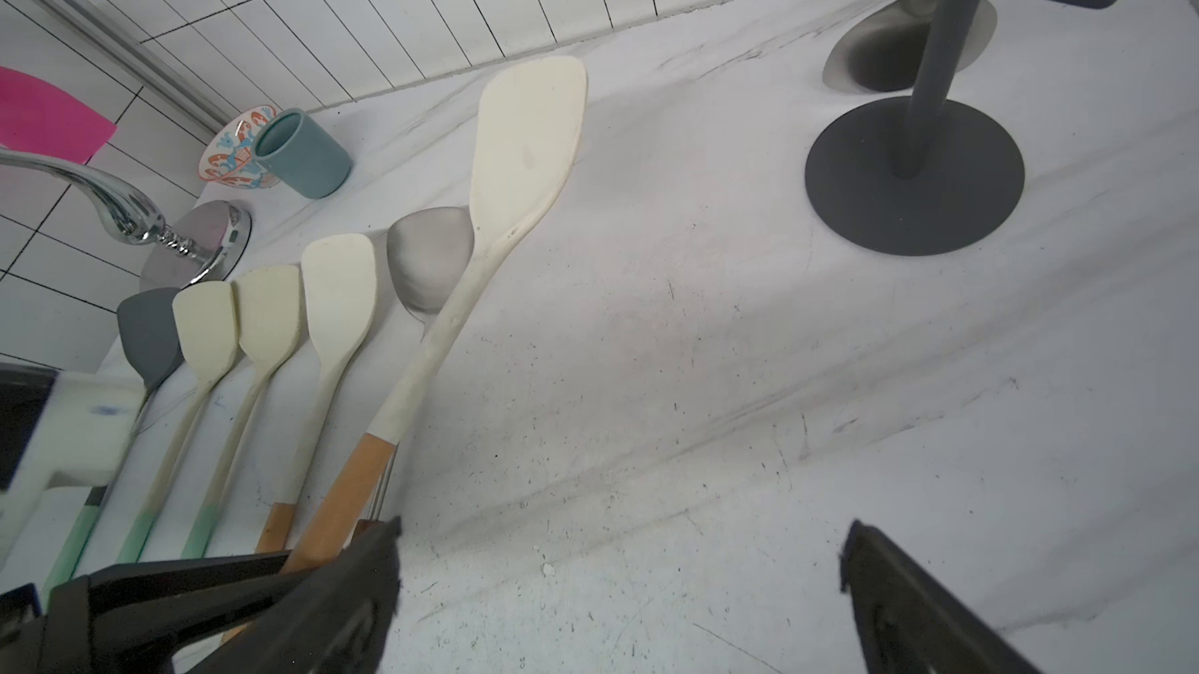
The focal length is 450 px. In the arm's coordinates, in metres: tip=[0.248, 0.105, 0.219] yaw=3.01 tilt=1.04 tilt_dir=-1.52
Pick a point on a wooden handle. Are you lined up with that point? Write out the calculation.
Wooden handle: at (350, 487)
Going straight down, the gripper lands at: (730, 577)
Gap right in the picture ~ -0.157 m
Gap up in the picture ~ 0.031 m
Picture right, in the arm's axes = (cos(yaw), sin(yaw)) = (cos(3.01), sin(3.01)) = (-0.991, 0.131)
Picture up, in the arm's axes = (-sin(yaw), cos(yaw)) = (-0.131, -0.991)
Move = gap right * picture right + gap up * picture up = -0.157 * (-0.991, 0.131) + 0.031 * (-0.131, -0.991) = (0.152, -0.051) m
New position = tip + move = (0.248, 0.105) + (0.152, -0.051) = (0.400, 0.054) m
Length of the move = sqrt(0.152**2 + (-0.051)**2) = 0.160 m
Lined up (within 0.02 m)? 0.160 >= 0.02, so no
